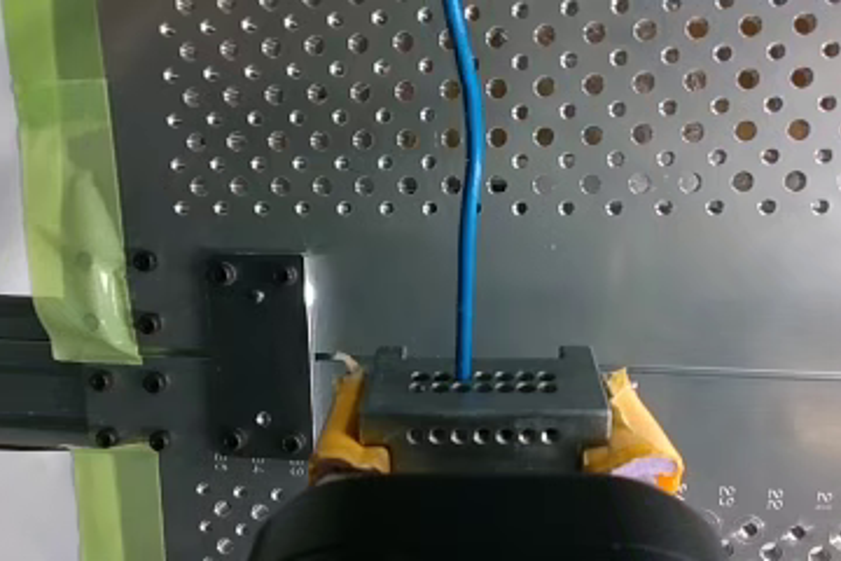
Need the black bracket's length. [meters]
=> 0.097 metres.
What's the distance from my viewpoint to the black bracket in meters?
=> 0.327 metres.
